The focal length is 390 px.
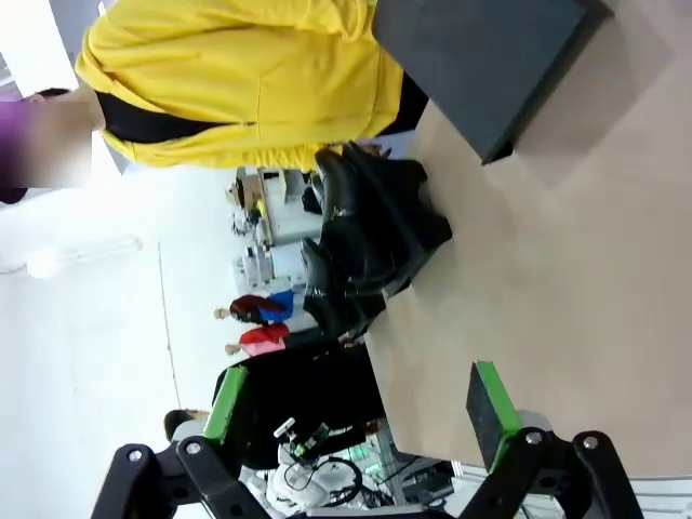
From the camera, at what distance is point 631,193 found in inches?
11.05

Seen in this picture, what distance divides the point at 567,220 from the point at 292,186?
4.920 meters

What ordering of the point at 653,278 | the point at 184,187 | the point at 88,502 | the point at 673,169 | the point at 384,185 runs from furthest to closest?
the point at 184,187 > the point at 88,502 > the point at 384,185 > the point at 653,278 > the point at 673,169

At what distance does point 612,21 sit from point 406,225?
1.399 ft

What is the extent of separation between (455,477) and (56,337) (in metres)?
5.660

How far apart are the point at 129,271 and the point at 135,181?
1.372m

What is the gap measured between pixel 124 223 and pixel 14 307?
7.533ft

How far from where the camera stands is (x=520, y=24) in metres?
0.275

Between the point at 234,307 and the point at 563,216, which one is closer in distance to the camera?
the point at 563,216

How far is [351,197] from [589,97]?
0.417m

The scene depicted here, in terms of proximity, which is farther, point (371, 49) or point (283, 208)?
point (283, 208)

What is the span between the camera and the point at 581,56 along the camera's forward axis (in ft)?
0.952

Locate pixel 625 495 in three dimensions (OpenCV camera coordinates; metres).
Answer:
(0.069, 0.056, 0.067)

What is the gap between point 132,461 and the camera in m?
0.078

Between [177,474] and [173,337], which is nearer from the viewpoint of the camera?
[177,474]

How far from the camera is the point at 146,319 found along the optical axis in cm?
508.2

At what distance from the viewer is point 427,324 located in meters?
0.767

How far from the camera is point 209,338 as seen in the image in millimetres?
5375

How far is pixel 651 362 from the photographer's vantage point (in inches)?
11.05

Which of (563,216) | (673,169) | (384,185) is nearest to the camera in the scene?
(673,169)

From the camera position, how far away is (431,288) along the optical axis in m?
0.723

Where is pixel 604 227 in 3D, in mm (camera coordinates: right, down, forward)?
(250, -38, 322)

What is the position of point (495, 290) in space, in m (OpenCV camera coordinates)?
(0.211, 0.033, 0.527)
